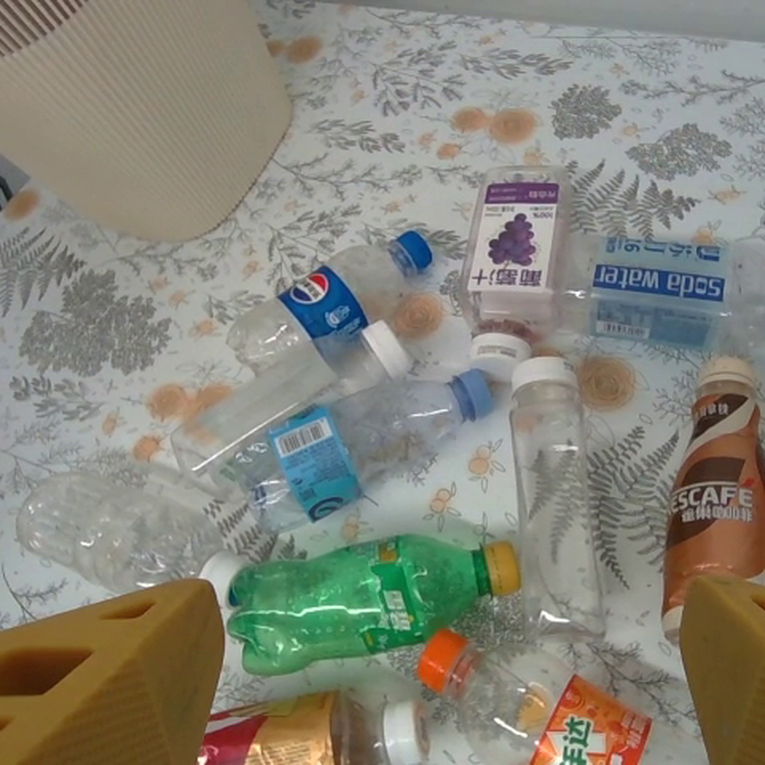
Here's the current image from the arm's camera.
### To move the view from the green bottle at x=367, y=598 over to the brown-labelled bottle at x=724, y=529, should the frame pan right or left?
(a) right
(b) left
a

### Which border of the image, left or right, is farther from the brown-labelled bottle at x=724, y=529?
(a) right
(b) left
b

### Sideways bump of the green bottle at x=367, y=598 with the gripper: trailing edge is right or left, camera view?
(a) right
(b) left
a

